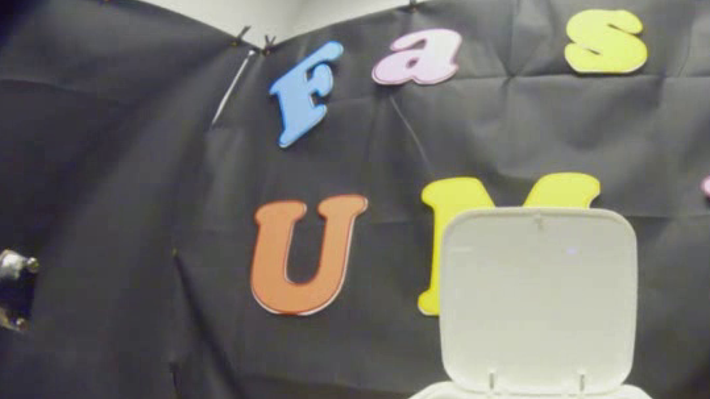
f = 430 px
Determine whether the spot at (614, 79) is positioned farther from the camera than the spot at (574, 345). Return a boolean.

True

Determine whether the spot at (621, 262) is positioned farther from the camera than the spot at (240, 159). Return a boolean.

False

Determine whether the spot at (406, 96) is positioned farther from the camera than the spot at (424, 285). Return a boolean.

True

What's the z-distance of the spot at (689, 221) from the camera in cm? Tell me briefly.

Depth: 56.7cm.

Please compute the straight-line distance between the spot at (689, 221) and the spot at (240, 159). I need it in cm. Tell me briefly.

They're about 111.5cm apart.

